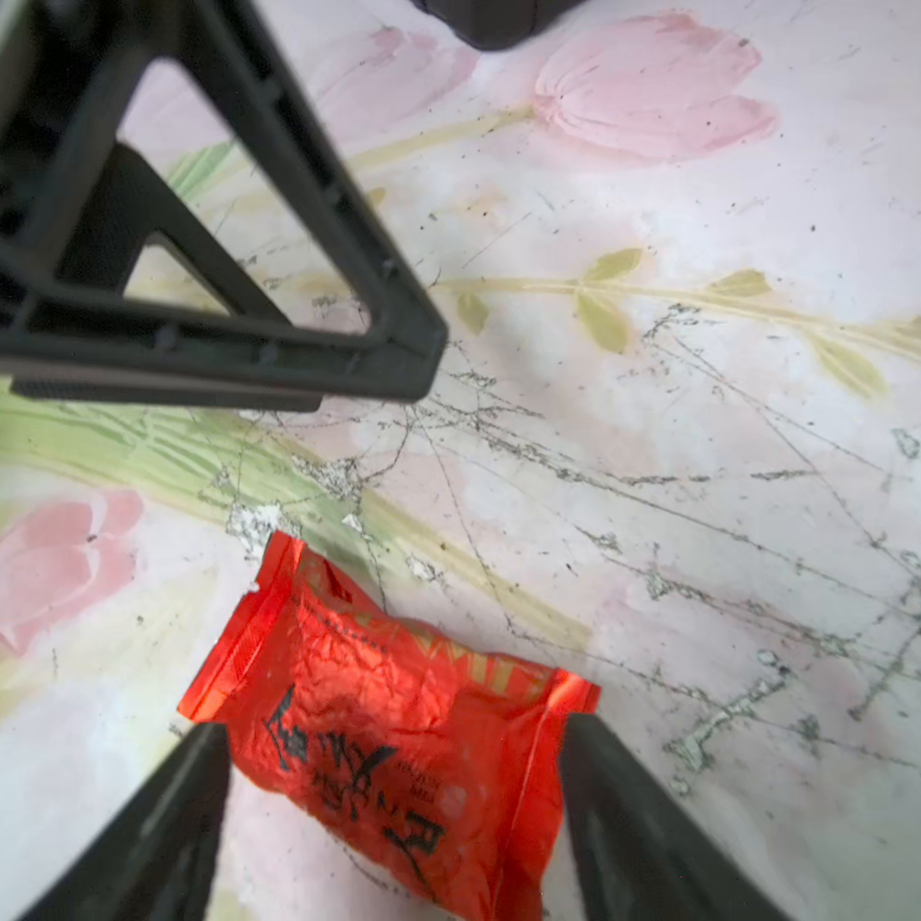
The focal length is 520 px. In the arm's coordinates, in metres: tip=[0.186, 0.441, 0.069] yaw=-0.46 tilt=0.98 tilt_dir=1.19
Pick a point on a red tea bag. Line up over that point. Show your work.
Red tea bag: at (377, 677)
Where the gripper would land: (404, 748)
Offset right in the picture ≈ -0.007 m
Offset up in the picture ≈ 0.013 m
Picture right, in the arm's axes = (cos(yaw), sin(yaw)) = (cos(-0.46), sin(-0.46)) = (0.896, -0.444)
Picture up, in the arm's axes = (-sin(yaw), cos(yaw)) = (0.444, 0.896)
Move = offset right × picture right + offset up × picture up = -0.007 × (0.896, -0.444) + 0.013 × (0.444, 0.896) = (-0.001, 0.015) m
New position = tip + move = (0.186, 0.441) + (-0.001, 0.015) = (0.185, 0.456) m
Length of the move = √((-0.001)² + 0.015²) = 0.015 m
Already lined up (within 0.02 m)? 0.015 < 0.02, so yes
